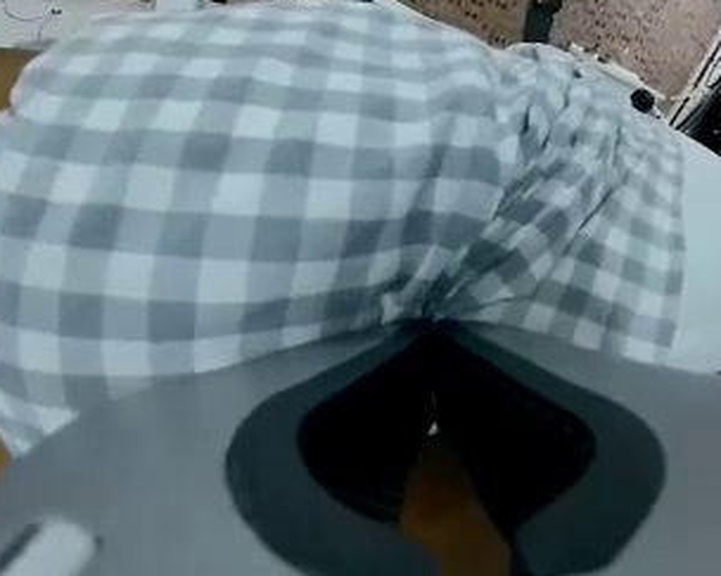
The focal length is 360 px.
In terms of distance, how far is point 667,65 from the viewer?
262.4 centimetres

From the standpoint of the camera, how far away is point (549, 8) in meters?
1.507

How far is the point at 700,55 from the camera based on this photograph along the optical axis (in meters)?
2.481

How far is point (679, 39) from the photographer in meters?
2.356

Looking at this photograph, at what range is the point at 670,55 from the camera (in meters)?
2.531

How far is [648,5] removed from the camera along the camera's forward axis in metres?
2.107

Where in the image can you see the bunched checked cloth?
(283, 195)

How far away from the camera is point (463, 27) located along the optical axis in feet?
7.938
